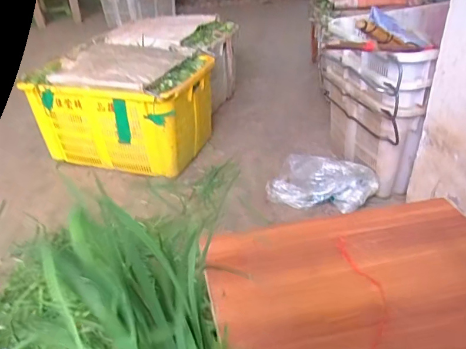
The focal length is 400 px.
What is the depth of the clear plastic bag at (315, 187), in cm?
134.8
